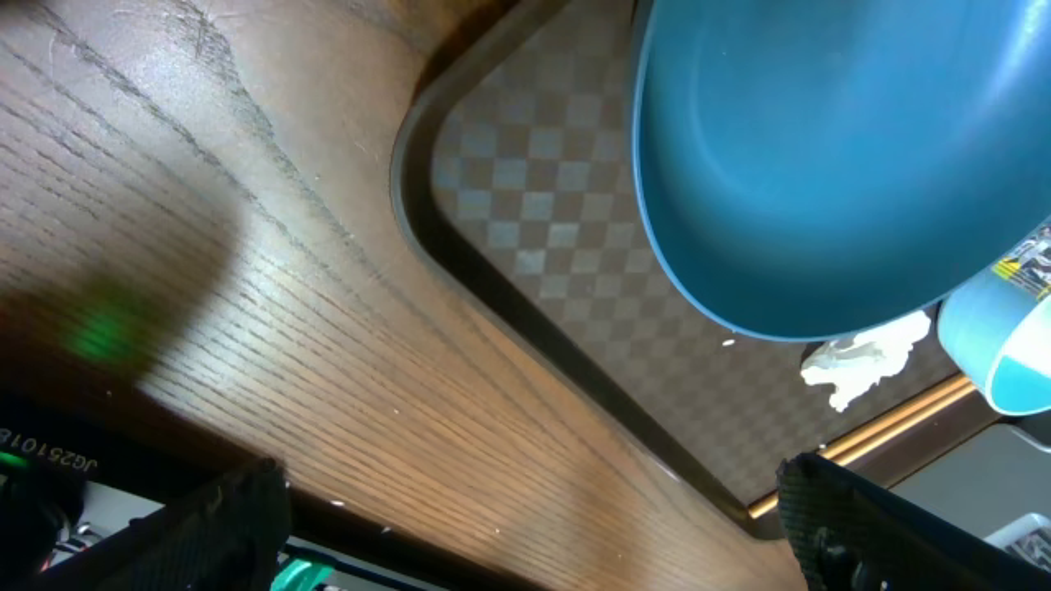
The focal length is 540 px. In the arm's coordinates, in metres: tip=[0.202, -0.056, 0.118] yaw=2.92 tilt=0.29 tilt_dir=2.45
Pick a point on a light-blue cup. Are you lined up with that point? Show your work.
Light-blue cup: at (994, 320)
Where the gripper would land: (438, 201)
Offset right in the image ≈ 0.252 m
Offset up in the image ≈ -0.066 m
Image right, in the arm's axes = (cos(yaw), sin(yaw)) = (cos(2.92), sin(2.92)) = (-0.976, 0.220)
Image up, in the arm's axes = (-sin(yaw), cos(yaw)) = (-0.220, -0.976)
Move = offset right × image right + offset up × image up = 0.252 × (-0.976, 0.220) + (-0.066) × (-0.220, -0.976) = (-0.231, 0.120) m
Target = tip + move = (0.202, -0.056) + (-0.231, 0.120) = (-0.029, 0.064) m
Distance to move = √((-0.231)² + 0.120²) = 0.260 m
Lined up (within 0.02 m)? 0.260 ≥ 0.02, so no
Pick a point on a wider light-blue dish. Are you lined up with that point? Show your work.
Wider light-blue dish: at (841, 120)
Where the gripper would land: (438, 201)
Offset right in the image ≈ 0.166 m
Offset up in the image ≈ 0.022 m
Image right, in the arm's axes = (cos(yaw), sin(yaw)) = (cos(2.92), sin(2.92)) = (-0.976, 0.220)
Image up, in the arm's axes = (-sin(yaw), cos(yaw)) = (-0.220, -0.976)
Move = offset right × image right + offset up × image up = 0.166 × (-0.976, 0.220) + 0.022 × (-0.220, -0.976) = (-0.167, 0.015) m
Target = tip + move = (0.202, -0.056) + (-0.167, 0.015) = (0.035, -0.041) m
Distance to move = √((-0.167)² + 0.015²) = 0.168 m
Lined up (within 0.02 m)? 0.168 ≥ 0.02, so no
